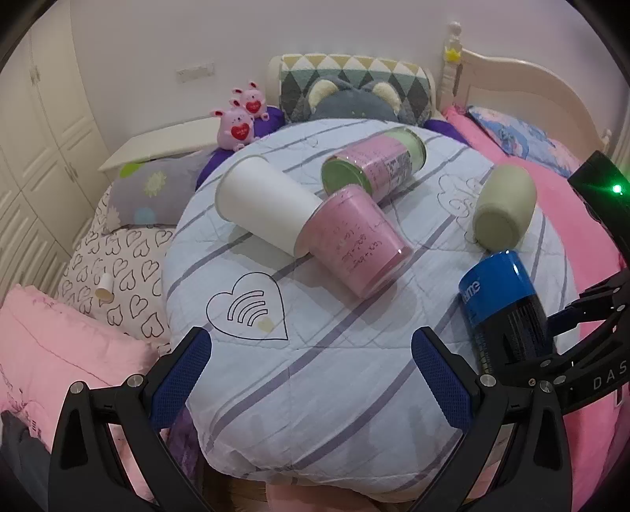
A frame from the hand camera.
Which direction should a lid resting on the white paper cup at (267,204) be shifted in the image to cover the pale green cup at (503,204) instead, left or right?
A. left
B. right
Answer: B
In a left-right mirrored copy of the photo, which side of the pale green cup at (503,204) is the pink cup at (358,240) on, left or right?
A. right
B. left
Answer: A
